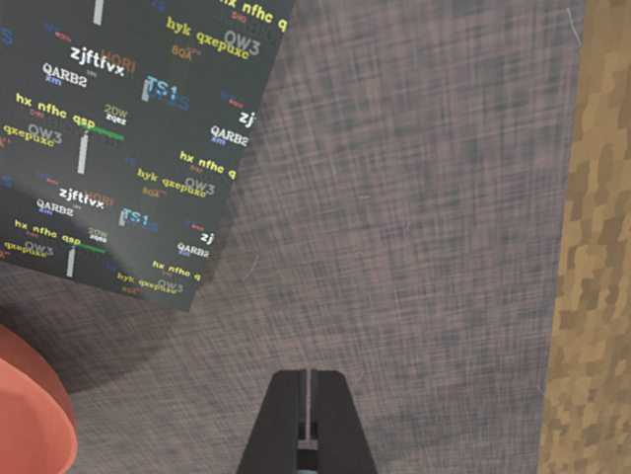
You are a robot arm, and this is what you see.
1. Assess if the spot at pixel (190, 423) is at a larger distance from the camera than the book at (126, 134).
Yes.
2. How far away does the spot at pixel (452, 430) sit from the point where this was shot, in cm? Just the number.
34.3
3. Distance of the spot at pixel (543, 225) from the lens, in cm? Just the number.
23.0
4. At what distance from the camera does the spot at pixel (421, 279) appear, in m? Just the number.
0.252
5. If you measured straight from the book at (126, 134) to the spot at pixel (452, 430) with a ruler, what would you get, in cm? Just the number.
30.5
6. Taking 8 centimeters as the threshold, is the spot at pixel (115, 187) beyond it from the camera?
Yes.
